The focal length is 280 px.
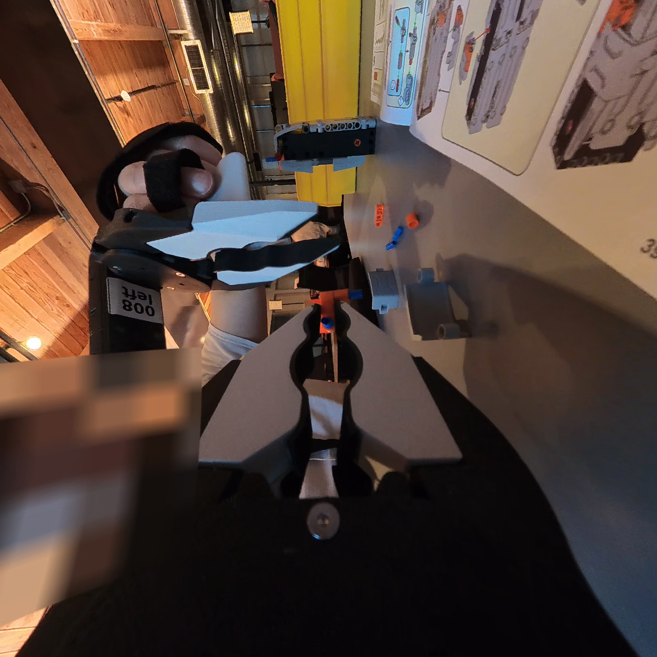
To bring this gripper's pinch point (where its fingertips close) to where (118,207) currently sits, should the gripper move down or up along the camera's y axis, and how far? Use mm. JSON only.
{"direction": "up", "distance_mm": 73}

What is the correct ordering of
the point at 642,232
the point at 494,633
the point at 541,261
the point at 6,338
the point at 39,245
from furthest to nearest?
the point at 39,245, the point at 6,338, the point at 541,261, the point at 642,232, the point at 494,633

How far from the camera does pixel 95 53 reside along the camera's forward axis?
347.8cm

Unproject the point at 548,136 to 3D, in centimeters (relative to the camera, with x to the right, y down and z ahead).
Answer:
(6.4, -5.6, 8.0)

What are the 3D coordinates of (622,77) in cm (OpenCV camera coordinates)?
(6.5, -5.5, 6.0)

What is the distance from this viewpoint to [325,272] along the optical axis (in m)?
2.81

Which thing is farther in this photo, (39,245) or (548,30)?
(39,245)

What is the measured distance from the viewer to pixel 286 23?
33.3 cm

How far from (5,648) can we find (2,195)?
339.8cm

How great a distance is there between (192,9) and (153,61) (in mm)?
1037

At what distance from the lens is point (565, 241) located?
3.10 inches

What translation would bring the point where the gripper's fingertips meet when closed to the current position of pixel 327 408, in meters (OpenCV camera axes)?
(0.000, 0.136, 0.271)

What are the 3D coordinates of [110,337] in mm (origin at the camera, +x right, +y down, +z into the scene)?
(-144, 6, 182)

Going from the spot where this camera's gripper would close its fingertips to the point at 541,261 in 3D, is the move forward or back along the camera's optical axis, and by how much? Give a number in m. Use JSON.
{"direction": "back", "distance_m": 0.066}

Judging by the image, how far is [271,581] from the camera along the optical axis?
0.141 feet

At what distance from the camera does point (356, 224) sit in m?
0.51

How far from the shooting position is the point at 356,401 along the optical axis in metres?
0.08

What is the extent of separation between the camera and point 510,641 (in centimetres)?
3.8

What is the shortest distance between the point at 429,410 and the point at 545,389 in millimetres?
45

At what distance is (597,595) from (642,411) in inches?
2.21

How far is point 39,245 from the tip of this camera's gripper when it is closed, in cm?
383.2

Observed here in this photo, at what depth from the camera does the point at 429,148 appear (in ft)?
0.55

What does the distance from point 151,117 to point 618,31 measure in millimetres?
6534

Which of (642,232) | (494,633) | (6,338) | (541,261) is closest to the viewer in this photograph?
(494,633)

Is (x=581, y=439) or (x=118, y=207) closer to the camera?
(x=581, y=439)

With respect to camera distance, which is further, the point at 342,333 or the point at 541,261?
the point at 342,333

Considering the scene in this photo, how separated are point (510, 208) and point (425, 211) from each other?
3.38 inches
